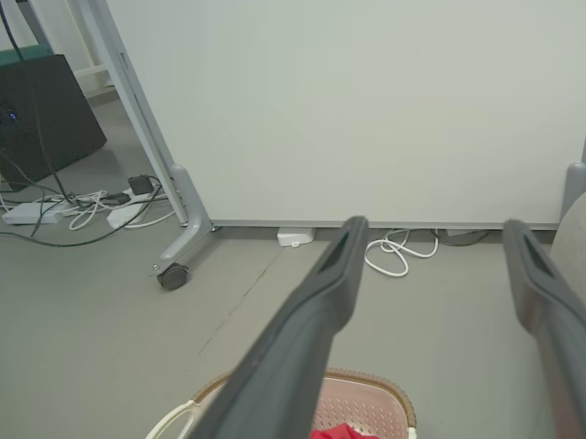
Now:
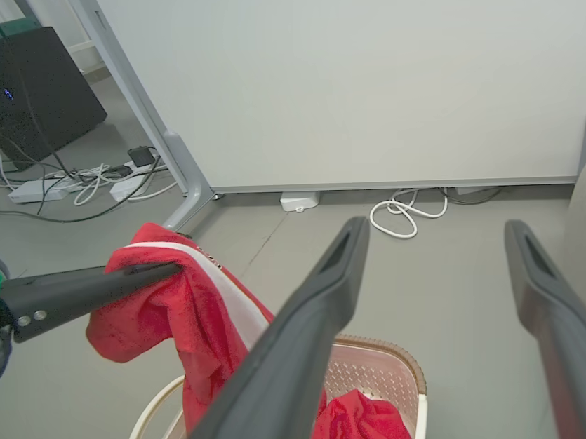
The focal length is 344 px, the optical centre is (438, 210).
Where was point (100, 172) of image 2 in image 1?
[98, 198]
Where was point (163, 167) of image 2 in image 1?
[163, 196]
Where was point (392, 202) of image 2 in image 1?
[385, 241]
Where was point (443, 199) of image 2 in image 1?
[434, 240]
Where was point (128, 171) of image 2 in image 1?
[126, 199]
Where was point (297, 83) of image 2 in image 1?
[304, 129]
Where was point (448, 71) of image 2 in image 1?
[443, 126]
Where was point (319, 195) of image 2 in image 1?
[315, 231]
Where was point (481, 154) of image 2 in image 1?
[471, 200]
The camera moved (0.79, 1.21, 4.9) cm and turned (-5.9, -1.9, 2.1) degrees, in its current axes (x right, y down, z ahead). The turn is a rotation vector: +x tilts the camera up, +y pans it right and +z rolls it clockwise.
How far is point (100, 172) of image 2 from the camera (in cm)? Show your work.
Match in image 1: (98, 198)
Lens distortion: too large to triangulate
Estimated depth ≈ 113.0 cm
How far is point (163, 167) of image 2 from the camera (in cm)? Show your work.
Match in image 1: (163, 196)
Lens distortion: too large to triangulate
Estimated depth ≈ 115.6 cm
